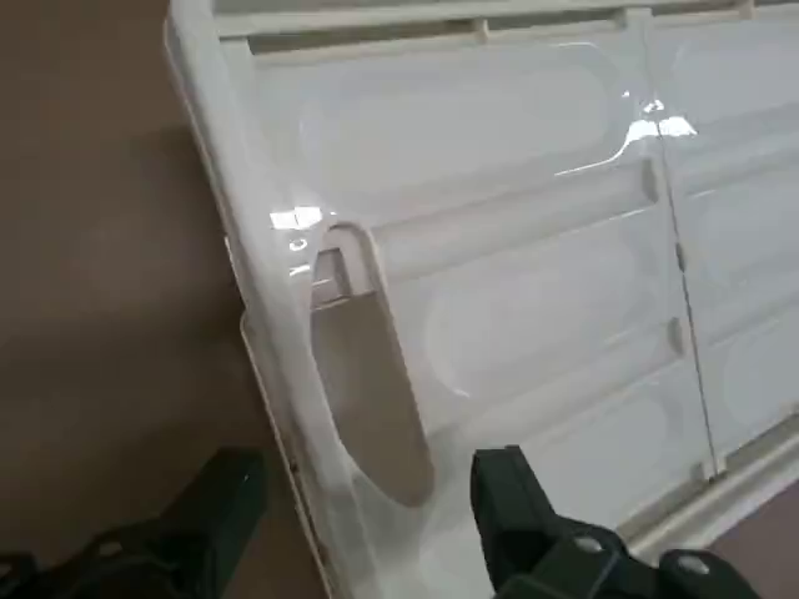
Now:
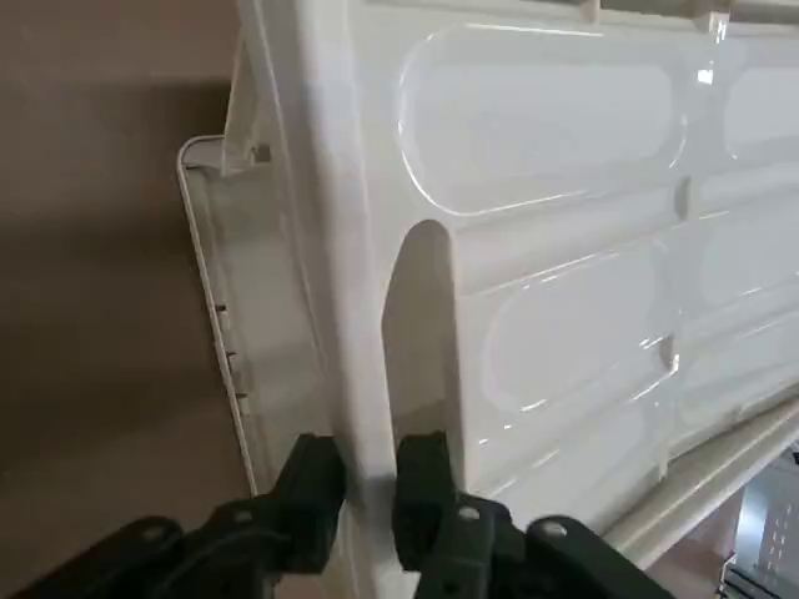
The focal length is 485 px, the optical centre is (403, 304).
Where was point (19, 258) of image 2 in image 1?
[98, 449]
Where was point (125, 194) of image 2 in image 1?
[193, 366]
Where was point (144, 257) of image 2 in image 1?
[216, 426]
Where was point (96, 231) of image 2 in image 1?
[168, 408]
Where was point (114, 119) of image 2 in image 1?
[178, 296]
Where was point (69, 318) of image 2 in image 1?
[147, 501]
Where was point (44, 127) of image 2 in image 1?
[116, 318]
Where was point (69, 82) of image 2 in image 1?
[136, 272]
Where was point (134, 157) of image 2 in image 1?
[199, 329]
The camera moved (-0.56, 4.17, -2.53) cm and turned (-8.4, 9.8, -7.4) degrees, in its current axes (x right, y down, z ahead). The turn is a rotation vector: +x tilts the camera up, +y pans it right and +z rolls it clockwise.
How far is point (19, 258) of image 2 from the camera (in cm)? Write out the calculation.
Same point in image 1: (98, 449)
Lens distortion: small
With the camera's turn undone = (98, 449) rotated by (8.4, -9.8, 7.4) degrees = (-36, 339)
Disparity in y = 339 - 258 = 81 px
Pixels from centre = 339 - 304 = 35 px
Depth = (focal length * move down - pixels from centre * move ahead) / disparity = (485 * 4.17 - 35 * (-2.53)) / 81 = (2022.45 - (-88.55)) / 81 = 2111 / 81 = 26.1 cm
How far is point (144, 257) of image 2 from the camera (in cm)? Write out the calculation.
Same point in image 1: (216, 426)
Lens distortion: small
With the camera's turn undone = (216, 426) rotated by (8.4, -9.8, 7.4) degrees = (108, 328)
Disparity in y = 328 - 257 = 71 px
Pixels from centre = 328 - 304 = 24 px
Depth = (focal length * move down - pixels from centre * move ahead) / disparity = (485 * 4.17 - 24 * (-2.53)) / 71 = (2022.45 - (-60.72)) / 71 = 2083.17 / 71 = 29.3 cm
